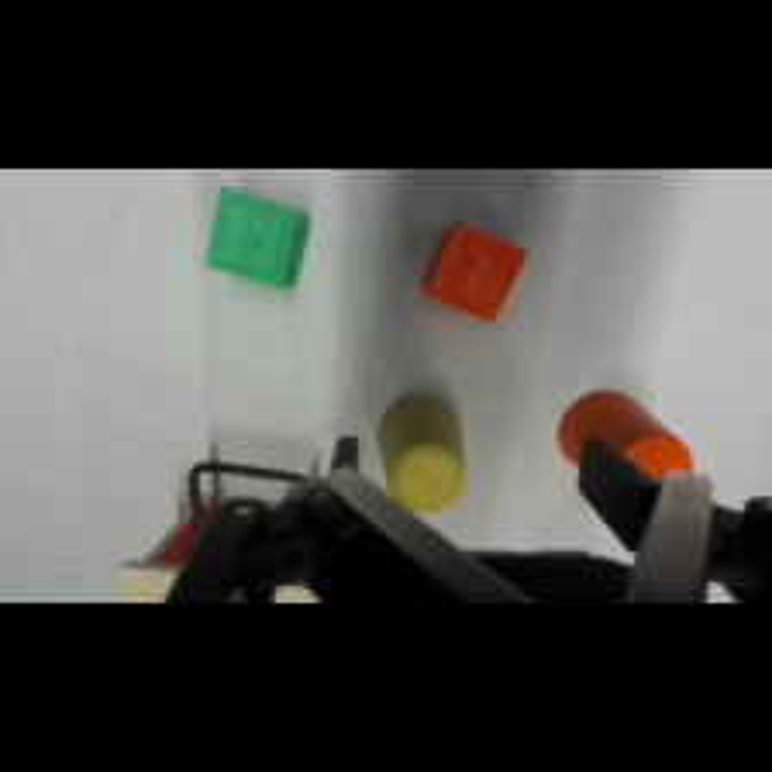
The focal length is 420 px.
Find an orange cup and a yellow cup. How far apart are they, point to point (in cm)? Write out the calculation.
Orange cup: at (611, 415), depth: about 33.6 cm
Yellow cup: at (418, 439), depth: about 30.7 cm
Gap in the image plane: about 15.9 cm
Depth gap = 33.6 - 30.7 = 2.9 cm
Distance = sqrt(gap in the image plane^2 + depth gap^2) = sqrt(15.9^2 + 2.9^2) = 16.2 cm
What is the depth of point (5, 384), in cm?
37.7
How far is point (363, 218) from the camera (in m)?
0.338
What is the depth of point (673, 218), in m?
0.335
